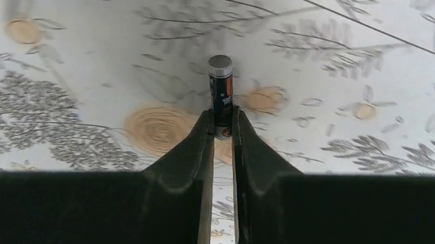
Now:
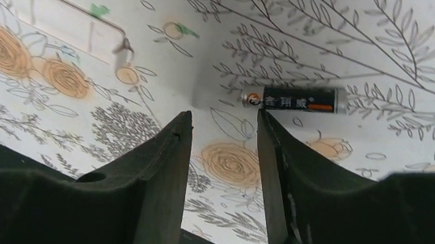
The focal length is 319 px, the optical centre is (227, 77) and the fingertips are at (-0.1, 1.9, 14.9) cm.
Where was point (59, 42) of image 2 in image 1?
out of view
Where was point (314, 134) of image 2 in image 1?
[252, 85]
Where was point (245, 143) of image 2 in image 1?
[176, 105]
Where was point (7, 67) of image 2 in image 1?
out of view
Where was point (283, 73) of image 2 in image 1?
[217, 14]
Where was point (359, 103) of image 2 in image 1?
[296, 44]
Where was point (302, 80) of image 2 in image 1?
[237, 21]
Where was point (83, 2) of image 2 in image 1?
out of view
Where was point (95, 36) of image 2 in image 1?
out of view
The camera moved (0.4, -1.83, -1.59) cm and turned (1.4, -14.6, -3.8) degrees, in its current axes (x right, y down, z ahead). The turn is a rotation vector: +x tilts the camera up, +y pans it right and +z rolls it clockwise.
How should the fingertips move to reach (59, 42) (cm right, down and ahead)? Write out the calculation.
In image 1: out of view, so can't triangulate
Depth by eye ≈ 15.8 cm
Right of the camera = (x - centre x) × depth / focal length = (59 - 227) × 15.8 / 319 = -8.3 cm
Down from the camera = (y - centre y) × depth / focal length = (42 - 77) × 15.8 / 319 = -1.7 cm
From the fingertips = (right, down, depth) - fingertips = (-8.3, -1.7, 15.8) - (-0.1, 1.9, 14.9) = (-8.2, -3.6, 0.9) cm
If I closed now, would that point be between the fingertips? no
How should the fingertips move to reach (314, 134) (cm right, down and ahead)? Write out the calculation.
In image 1: (252, 85)
Lens distortion: small
With the camera's turn undone = (252, 85) rotated by (-1.4, 14.6, 3.8) degrees = (336, 98)
Parallax in y = 98 - 134 = -36 px
Pixels from centre = 98 - 77 = 21 px
Depth = (focal length × move down - pixels from centre × move ahead) / parallax = (319 × (-1.83) - 21 × (-1.59)) / (-36) = (-583.77 - (-33.39)) / (-36) = -550.38 / (-36) = 15.3 cm
Right of the camera = (x - centre x) × depth / focal length = (314 - 227) × 15.3 / 319 = 4.2 cm
Down from the camera = (y - centre y) × depth / focal length = (134 - 77) × 15.3 / 319 = 2.7 cm
From the fingertips = (right, down, depth) - fingertips = (4.2, 2.7, 15.3) - (-0.1, 1.9, 14.9) = (4.3, 0.8, 0.4) cm
If I closed now, would that point be between the fingertips? maybe
